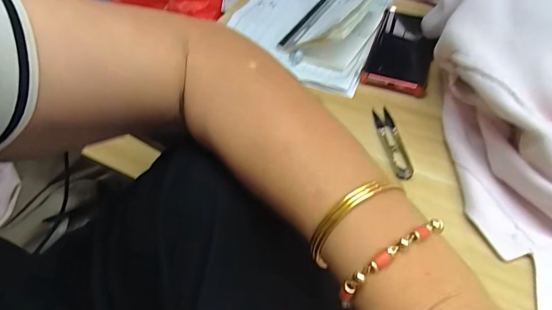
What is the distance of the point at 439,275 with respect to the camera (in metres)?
0.159

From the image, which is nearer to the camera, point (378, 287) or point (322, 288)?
point (378, 287)

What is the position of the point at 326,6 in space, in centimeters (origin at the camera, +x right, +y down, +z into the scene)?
(7.6, -22.2, 54.5)

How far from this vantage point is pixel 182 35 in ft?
0.753

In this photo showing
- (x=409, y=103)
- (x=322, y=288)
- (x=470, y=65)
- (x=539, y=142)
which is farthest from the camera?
(x=409, y=103)

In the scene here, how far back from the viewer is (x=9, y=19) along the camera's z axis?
0.539 feet

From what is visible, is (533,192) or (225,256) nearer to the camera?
(225,256)

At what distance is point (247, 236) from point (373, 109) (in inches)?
10.13

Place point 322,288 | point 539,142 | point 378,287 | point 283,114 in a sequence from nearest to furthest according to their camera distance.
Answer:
1. point 378,287
2. point 283,114
3. point 322,288
4. point 539,142

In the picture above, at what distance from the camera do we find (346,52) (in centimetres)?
45.8

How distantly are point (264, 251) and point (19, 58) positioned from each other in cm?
18.0

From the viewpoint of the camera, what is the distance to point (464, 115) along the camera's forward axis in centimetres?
41.0

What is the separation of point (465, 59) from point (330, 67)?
0.539ft

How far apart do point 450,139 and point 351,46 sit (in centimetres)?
16.9

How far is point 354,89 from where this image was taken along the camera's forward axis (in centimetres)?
45.7

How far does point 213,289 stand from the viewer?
266 millimetres

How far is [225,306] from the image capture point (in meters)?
0.268

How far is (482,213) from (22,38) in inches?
14.73

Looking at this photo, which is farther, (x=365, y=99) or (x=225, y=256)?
(x=365, y=99)

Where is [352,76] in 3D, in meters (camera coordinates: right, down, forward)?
(0.095, -0.098, 0.455)

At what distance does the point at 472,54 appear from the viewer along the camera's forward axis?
1.114ft

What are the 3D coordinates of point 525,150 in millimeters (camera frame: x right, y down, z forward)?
(221, -4, 328)

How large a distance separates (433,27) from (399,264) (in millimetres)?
403
